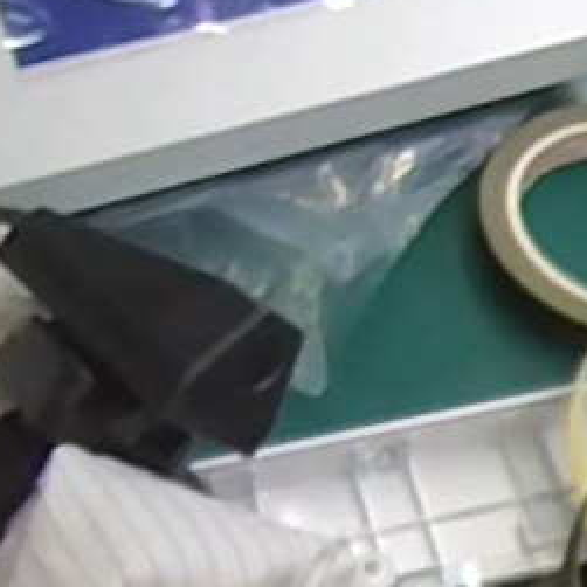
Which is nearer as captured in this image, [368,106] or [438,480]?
[438,480]

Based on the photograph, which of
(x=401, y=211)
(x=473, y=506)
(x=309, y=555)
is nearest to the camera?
(x=309, y=555)

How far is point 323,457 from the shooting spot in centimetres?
35.8

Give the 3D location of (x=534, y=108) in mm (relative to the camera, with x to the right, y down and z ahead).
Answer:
(83, -64, 446)

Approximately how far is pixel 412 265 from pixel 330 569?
17.9 cm

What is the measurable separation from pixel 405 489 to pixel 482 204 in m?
0.104

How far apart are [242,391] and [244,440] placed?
0.042 feet

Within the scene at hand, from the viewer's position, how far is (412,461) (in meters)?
0.362

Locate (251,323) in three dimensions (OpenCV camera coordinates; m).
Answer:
(-0.008, 0.006, 0.257)

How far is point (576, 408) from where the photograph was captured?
35.9 cm

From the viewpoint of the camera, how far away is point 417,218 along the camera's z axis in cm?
41.3

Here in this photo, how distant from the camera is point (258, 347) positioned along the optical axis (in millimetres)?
260

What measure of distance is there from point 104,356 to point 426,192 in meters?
0.178

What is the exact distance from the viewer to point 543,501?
35.6 cm

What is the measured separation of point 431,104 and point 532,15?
0.083 metres

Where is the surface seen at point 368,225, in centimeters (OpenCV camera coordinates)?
(2.3, -2.1, 40.5)

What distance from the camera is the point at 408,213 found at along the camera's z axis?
0.411 meters

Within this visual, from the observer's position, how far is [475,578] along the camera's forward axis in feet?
1.120

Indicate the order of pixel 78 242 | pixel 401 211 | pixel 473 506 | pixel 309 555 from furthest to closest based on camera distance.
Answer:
pixel 401 211 > pixel 473 506 > pixel 78 242 > pixel 309 555

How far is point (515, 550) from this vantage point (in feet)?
1.133

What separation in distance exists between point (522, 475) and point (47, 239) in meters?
0.150

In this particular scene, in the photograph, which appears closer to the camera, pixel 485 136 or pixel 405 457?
pixel 405 457

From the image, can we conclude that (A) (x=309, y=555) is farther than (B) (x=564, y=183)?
No
